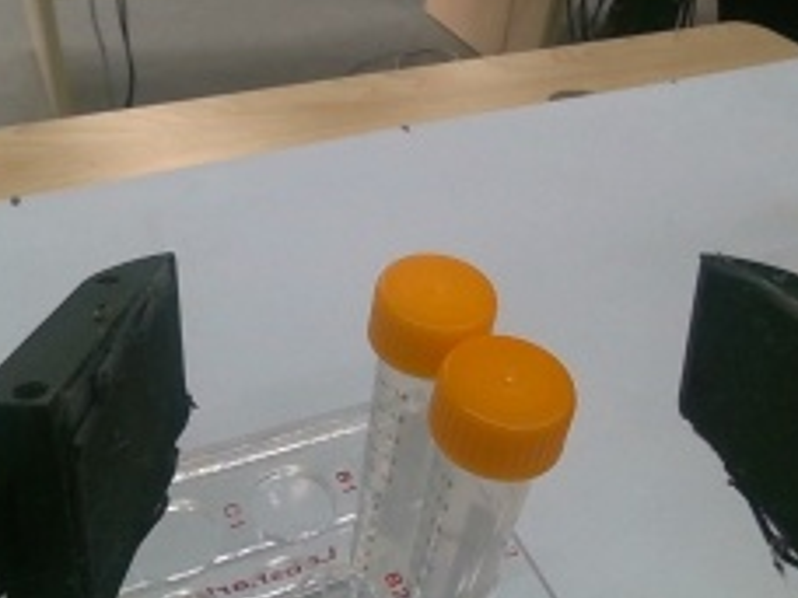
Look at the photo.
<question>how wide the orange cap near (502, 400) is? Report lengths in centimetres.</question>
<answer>2.0</answer>
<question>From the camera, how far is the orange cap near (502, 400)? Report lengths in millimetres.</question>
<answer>110</answer>
